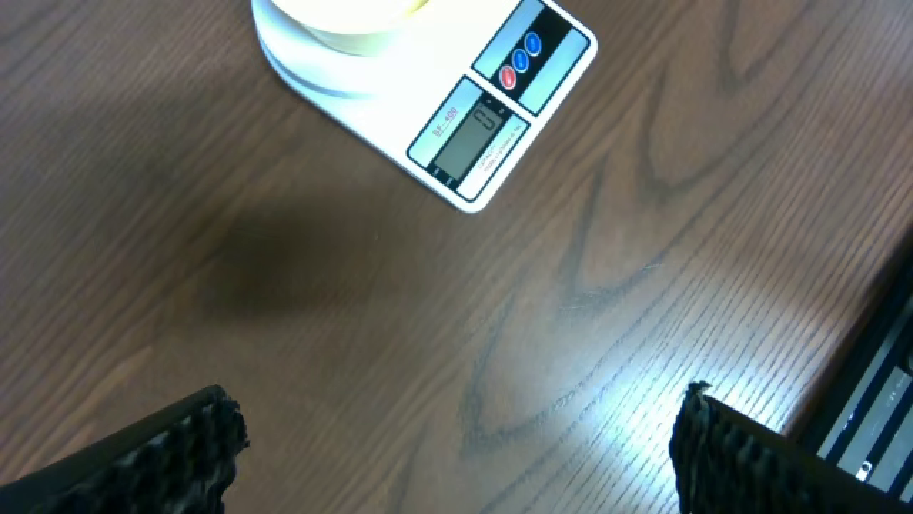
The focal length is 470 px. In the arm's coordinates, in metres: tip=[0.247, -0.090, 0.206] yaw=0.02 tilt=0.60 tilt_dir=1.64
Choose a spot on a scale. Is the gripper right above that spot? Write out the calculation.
Scale: at (448, 100)
Going straight down, the gripper lands at: (469, 352)
Offset right in the picture ≈ -0.015 m
Offset up in the picture ≈ 0.164 m
Picture right, in the arm's axes = (cos(yaw), sin(yaw)) = (cos(0.02), sin(0.02)) = (1.000, 0.020)
Picture up, in the arm's axes = (-sin(yaw), cos(yaw)) = (-0.020, 1.000)
Move = offset right * picture right + offset up * picture up = -0.015 * (1.000, 0.020) + 0.164 * (-0.020, 1.000) = (-0.018, 0.164) m
Goal = tip + move = (0.247, -0.090) + (-0.018, 0.164) = (0.229, 0.074) m
Distance to move = sqrt((-0.018)^2 + 0.164^2) = 0.165 m
Lined up (within 0.02 m)? 0.165 >= 0.02, so no
